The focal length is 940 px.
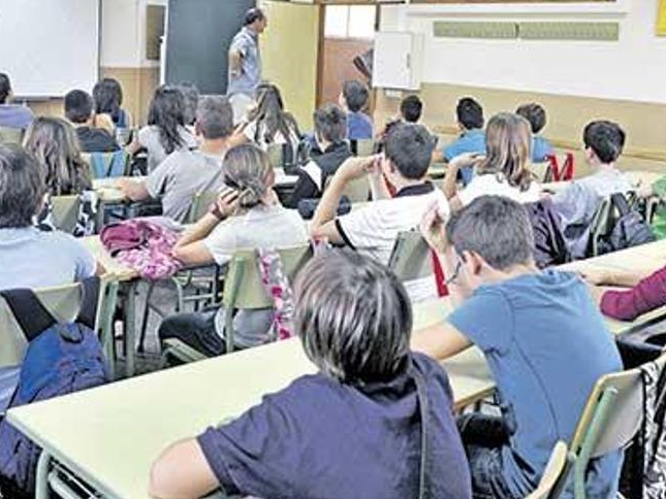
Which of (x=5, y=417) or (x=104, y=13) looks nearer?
(x=5, y=417)

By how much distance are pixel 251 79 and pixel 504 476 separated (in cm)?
741

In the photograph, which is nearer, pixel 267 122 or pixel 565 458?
pixel 565 458

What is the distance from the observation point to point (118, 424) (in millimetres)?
1913

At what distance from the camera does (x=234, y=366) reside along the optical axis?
7.53 ft

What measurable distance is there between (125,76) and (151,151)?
4.48 m

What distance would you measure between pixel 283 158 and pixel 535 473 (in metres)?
4.49

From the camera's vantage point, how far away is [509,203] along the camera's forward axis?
2276 mm

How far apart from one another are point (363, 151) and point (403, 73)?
2.60m

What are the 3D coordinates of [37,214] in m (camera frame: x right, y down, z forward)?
(-0.85, -0.10, 2.71)

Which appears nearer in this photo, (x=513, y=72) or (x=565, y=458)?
(x=565, y=458)

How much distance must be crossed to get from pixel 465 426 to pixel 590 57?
589cm

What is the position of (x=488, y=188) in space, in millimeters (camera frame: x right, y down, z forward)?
(696, -274, 4223)

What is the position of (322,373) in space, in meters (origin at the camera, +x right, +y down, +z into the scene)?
(-0.02, 0.21, 1.56)

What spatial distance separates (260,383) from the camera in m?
2.19

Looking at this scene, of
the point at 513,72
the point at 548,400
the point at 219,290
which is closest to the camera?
the point at 548,400

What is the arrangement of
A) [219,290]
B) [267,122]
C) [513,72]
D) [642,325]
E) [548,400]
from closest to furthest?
[548,400]
[642,325]
[219,290]
[267,122]
[513,72]

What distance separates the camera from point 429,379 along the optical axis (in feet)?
5.24

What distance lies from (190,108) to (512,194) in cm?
235

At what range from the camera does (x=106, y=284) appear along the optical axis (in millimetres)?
2692

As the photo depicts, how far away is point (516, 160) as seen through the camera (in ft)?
14.3

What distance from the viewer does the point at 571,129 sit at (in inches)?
310

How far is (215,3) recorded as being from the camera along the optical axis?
9.91 meters
